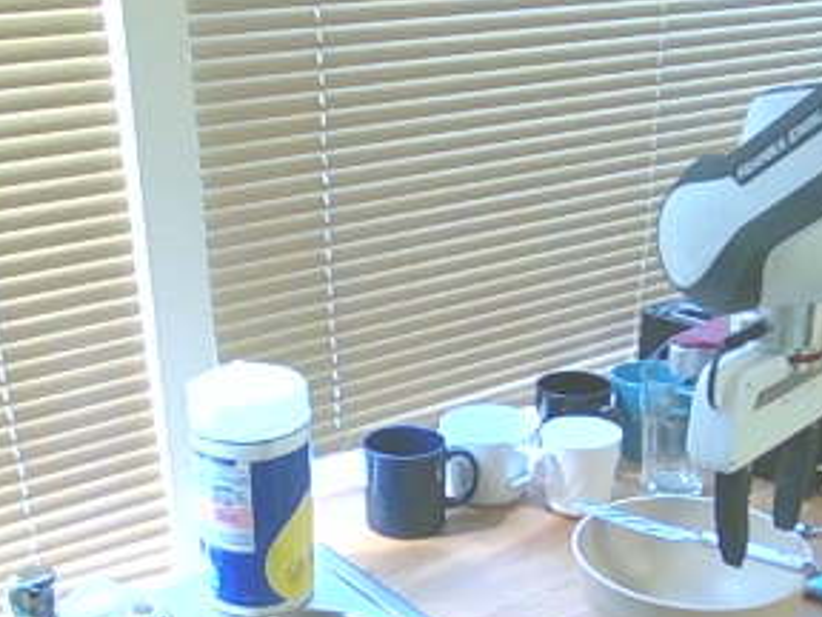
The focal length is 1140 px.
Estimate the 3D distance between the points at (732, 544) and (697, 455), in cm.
10.1
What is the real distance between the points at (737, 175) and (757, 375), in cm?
19.3
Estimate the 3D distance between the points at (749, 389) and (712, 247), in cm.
15.5
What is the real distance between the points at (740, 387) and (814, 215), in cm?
19.6
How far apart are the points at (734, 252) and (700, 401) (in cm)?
16.1
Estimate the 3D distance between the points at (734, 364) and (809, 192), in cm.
21.4
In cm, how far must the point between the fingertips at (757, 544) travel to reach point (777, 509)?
4.3
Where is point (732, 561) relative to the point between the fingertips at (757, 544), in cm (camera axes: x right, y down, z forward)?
-3.3, 1.1, -3.2
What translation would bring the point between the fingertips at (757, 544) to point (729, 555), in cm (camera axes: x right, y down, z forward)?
-3.5, 0.6, -3.3
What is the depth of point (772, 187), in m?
0.619
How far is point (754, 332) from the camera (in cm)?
80.3
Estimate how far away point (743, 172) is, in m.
0.640
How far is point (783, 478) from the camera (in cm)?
91.5
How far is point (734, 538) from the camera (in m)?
0.860
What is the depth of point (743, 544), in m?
0.859
